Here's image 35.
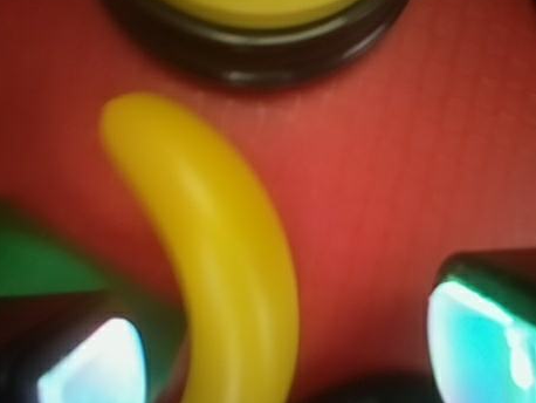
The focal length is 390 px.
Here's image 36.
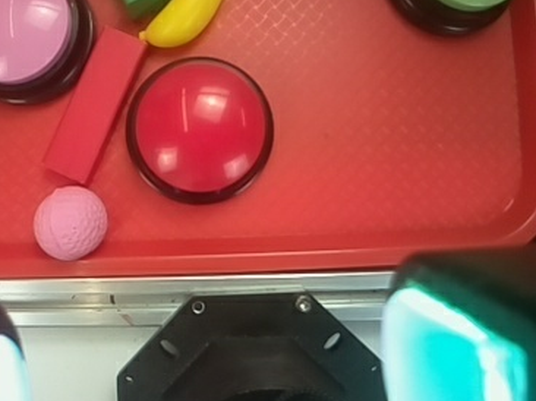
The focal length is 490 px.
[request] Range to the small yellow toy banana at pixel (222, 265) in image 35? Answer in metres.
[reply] 0.084 meters
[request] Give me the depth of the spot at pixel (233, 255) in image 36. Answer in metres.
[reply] 0.283 meters
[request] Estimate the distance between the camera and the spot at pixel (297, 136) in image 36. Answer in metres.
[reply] 0.293 meters
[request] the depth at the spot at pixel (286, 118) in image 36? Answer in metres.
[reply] 0.292 meters
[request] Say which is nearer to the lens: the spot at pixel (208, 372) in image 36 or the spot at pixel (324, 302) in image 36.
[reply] The spot at pixel (208, 372) in image 36
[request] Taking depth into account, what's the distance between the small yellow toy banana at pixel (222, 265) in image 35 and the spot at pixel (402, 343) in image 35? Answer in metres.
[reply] 0.061 meters
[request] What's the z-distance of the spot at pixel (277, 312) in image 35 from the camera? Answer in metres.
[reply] 0.087 meters
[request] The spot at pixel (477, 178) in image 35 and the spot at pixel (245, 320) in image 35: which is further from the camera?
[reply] The spot at pixel (477, 178) in image 35
